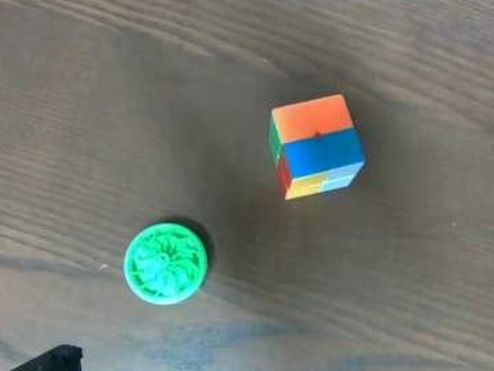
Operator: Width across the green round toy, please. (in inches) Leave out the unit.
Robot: 2.1
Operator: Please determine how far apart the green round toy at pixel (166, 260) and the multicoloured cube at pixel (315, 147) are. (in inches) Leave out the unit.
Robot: 4.7
